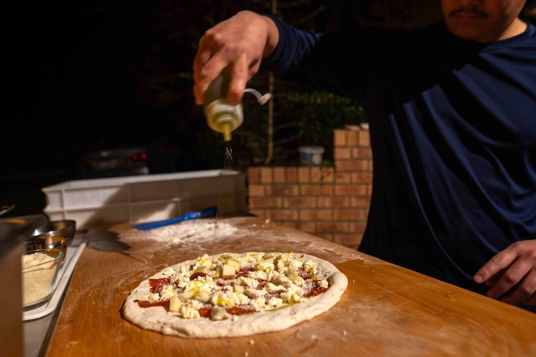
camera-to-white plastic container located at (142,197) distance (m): 1.22
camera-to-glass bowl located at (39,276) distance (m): 0.65
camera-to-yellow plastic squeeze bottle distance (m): 0.68
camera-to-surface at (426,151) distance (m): 0.91
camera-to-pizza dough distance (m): 0.59
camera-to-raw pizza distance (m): 0.65
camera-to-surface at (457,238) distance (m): 0.88
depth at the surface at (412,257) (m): 0.94
